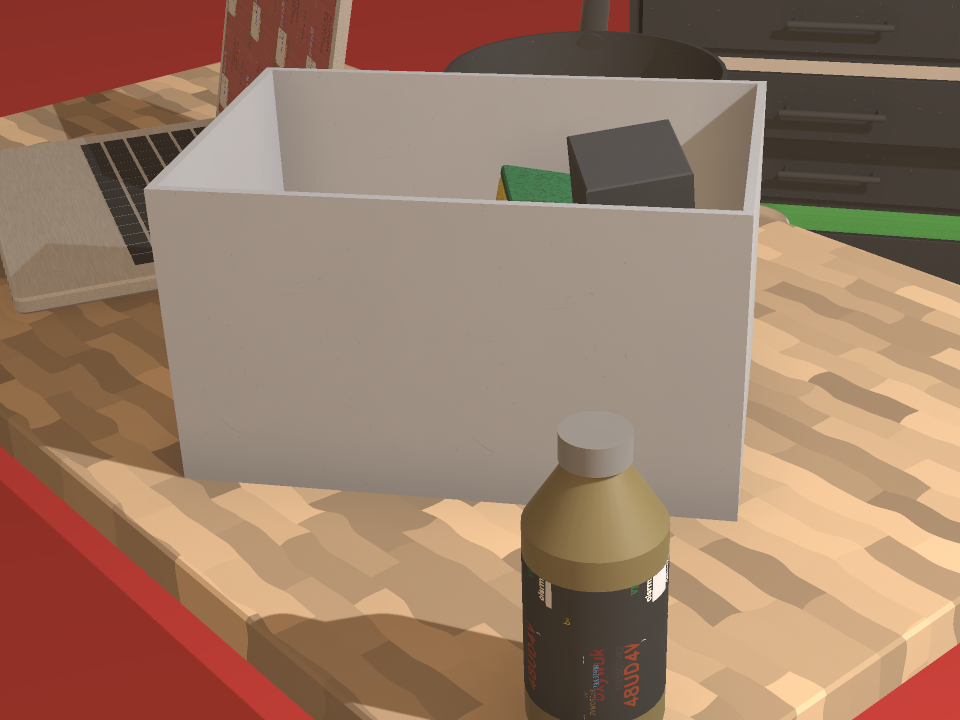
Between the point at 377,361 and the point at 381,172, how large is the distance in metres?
0.202

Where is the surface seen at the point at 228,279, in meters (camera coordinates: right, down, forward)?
(-0.128, -0.041, 0.794)

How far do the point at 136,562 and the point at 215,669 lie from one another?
1.153 meters

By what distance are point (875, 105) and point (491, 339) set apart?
1757mm

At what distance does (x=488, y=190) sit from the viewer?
3.137 ft

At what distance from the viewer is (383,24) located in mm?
4484

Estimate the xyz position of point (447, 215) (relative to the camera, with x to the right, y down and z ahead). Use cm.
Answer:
(-1.6, -7.0, 75.4)

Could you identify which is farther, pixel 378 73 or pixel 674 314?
pixel 378 73

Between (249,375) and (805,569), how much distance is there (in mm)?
300

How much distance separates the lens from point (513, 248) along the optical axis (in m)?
0.755

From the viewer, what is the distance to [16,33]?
4524 millimetres

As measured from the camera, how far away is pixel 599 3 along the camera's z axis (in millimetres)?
1229

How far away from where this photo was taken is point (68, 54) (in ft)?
14.173

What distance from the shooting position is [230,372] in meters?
0.820

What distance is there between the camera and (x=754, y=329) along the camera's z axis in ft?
3.261

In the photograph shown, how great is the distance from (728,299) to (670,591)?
0.470 feet

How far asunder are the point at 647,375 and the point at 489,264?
0.096 meters

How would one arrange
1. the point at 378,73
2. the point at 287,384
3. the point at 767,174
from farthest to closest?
the point at 767,174
the point at 378,73
the point at 287,384

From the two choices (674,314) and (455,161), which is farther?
(455,161)

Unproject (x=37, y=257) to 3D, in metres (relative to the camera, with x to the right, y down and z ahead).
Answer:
(-0.312, -0.072, 1.102)

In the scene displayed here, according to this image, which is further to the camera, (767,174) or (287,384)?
(767,174)

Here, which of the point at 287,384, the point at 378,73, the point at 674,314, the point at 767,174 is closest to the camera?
the point at 674,314

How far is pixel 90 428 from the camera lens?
91.0 cm
